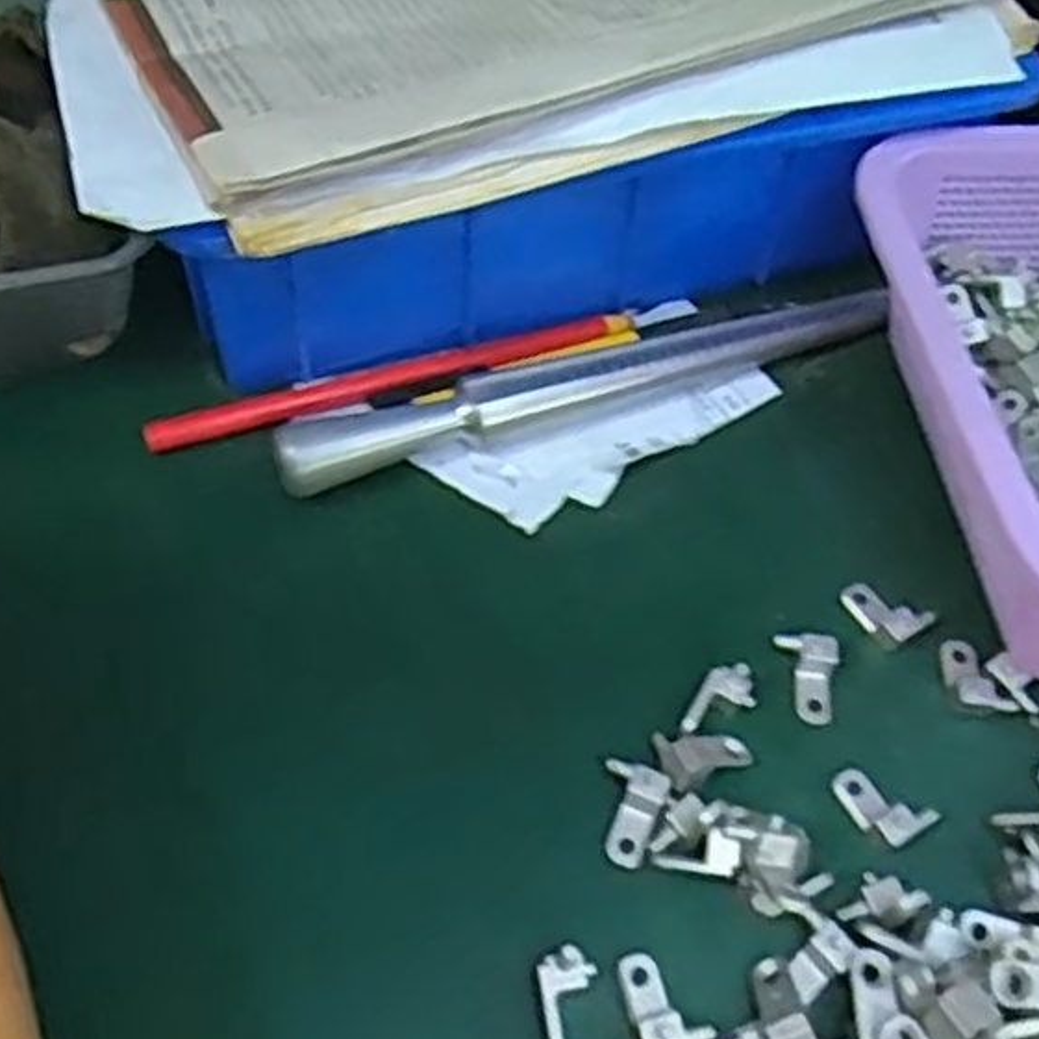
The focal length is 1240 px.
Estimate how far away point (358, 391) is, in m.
0.400
